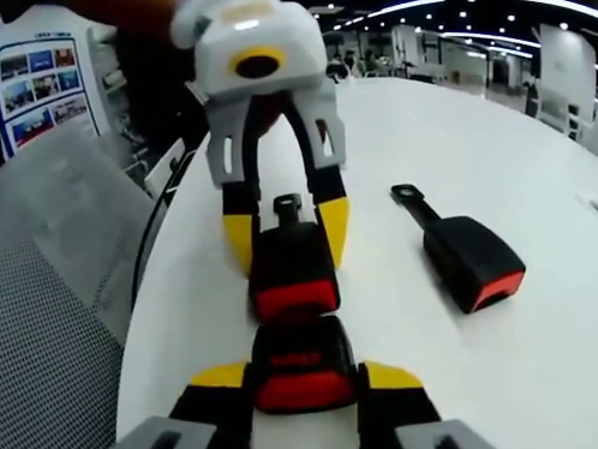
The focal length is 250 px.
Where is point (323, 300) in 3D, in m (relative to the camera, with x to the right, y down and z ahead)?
(0.013, 0.041, 0.133)

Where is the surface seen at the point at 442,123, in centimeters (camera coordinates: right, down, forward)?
(30.8, -23.0, 45.7)

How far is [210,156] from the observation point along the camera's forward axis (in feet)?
0.55

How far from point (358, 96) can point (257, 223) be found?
2.510 ft

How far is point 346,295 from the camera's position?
157mm

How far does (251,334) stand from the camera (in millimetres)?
144

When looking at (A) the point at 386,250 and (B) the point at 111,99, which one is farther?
(B) the point at 111,99

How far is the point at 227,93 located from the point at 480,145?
0.42 meters

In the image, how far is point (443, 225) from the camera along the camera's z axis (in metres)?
0.16

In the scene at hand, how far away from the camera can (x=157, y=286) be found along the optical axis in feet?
0.63

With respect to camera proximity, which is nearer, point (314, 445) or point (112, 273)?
point (314, 445)

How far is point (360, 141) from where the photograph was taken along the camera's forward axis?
0.39 m

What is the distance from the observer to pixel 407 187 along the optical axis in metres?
0.24

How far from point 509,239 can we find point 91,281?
14.85 inches

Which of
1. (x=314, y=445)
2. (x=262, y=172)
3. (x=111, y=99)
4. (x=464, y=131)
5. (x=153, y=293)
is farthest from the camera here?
(x=111, y=99)

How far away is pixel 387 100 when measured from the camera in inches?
26.89

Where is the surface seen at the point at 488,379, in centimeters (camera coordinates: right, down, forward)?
(10.6, 8.1, 9.0)

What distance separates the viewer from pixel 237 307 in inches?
6.40

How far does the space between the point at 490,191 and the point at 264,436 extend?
31.2 cm

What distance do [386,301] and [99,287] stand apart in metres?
0.24

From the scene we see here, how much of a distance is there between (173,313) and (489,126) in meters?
0.69

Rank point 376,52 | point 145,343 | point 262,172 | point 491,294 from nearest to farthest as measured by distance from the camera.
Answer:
point 491,294 < point 145,343 < point 262,172 < point 376,52

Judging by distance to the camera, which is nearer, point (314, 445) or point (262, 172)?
point (314, 445)
